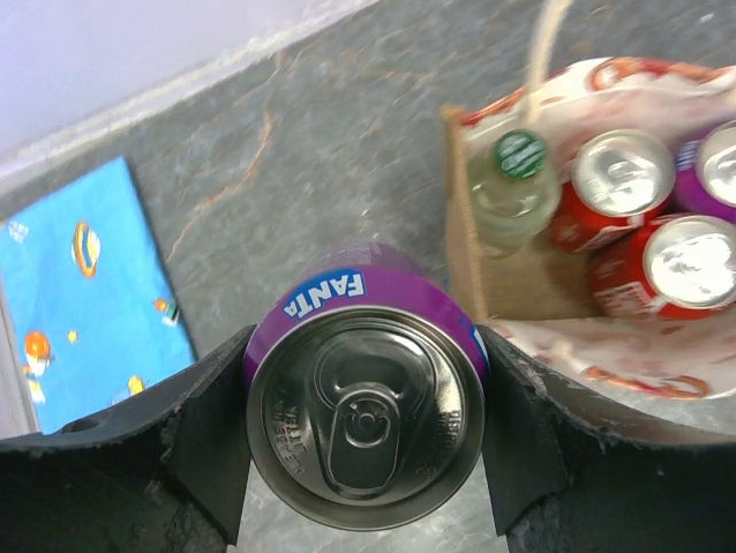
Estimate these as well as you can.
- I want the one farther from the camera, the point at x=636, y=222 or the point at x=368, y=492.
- the point at x=636, y=222
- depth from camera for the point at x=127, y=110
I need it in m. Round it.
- 0.46 m
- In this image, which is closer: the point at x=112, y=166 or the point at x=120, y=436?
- the point at x=120, y=436
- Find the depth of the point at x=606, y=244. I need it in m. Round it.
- 0.32 m
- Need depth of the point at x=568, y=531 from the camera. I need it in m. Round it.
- 0.07 m
